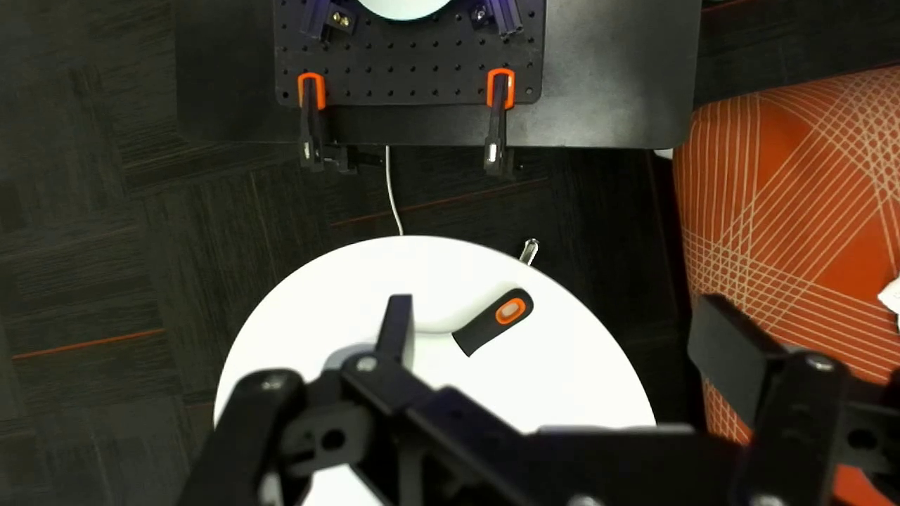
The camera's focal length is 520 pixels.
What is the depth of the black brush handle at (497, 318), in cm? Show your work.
Physical size ≈ 10.4 cm
Endpoints: (459, 347), (529, 295)
Apparent size = √((529 − 459)² + (347 − 295)²) = 87 px
Depth = focal length × physical size ÷ apparent size = 520 × 10.4 ÷ 87 = 62.2 cm
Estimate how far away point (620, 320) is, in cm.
137.9
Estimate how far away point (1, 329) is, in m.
1.718
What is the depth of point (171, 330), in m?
1.580
